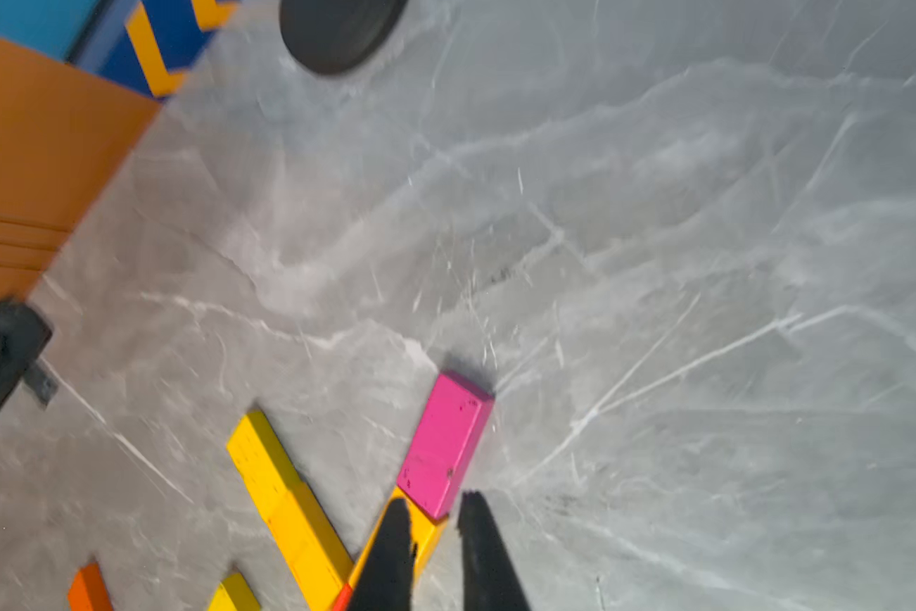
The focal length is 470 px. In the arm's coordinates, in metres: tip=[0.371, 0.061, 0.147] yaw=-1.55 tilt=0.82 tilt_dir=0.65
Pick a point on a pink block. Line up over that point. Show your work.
Pink block: at (444, 441)
Going straight down, the gripper lands at: (607, 422)
Error right in the image ≈ -0.076 m
Error up in the image ≈ -0.013 m
Image right, in the arm's axes = (cos(yaw), sin(yaw)) = (cos(-1.55), sin(-1.55)) = (0.021, -1.000)
Image up, in the arm's axes = (-sin(yaw), cos(yaw)) = (1.000, 0.021)
Move = error right × image right + error up × image up = -0.076 × (0.021, -1.000) + (-0.013) × (1.000, 0.021) = (-0.015, 0.076) m
Goal = tip + move = (0.371, 0.061) + (-0.015, 0.076) = (0.356, 0.137) m
Length of the move = √((-0.015)² + 0.076²) = 0.077 m
Lined up to begin with (within 0.02 m)? 0.077 ≥ 0.02, so no
